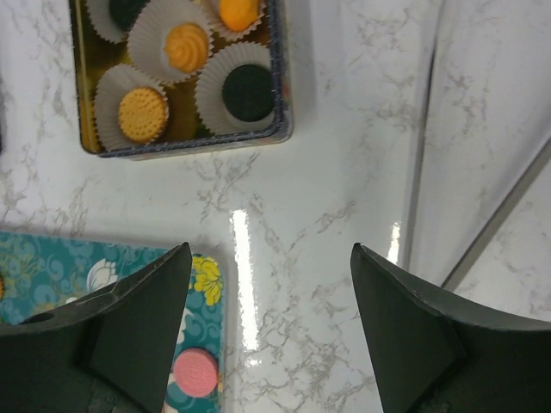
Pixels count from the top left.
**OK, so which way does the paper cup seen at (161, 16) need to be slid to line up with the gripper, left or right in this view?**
Right

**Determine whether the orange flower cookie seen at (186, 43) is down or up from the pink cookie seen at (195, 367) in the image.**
Up

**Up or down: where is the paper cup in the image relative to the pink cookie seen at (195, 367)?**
Up

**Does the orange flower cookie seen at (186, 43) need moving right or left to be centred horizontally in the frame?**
Right

